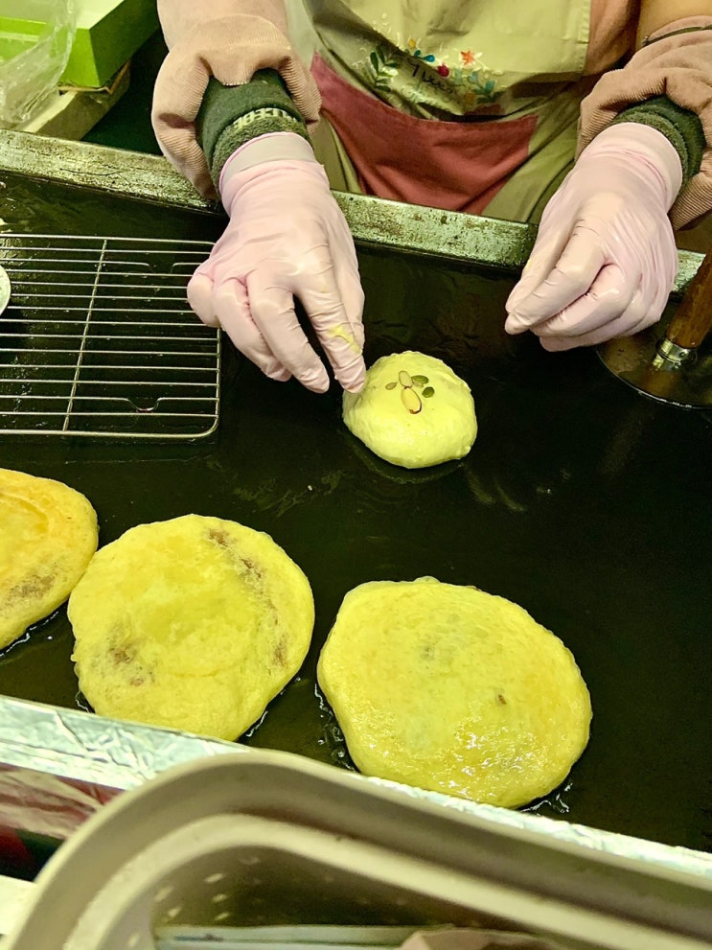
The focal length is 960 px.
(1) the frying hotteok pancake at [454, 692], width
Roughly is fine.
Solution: ~14 cm
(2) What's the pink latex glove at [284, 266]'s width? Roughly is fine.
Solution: ~10 cm
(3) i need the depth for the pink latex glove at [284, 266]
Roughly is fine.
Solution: ~53 cm
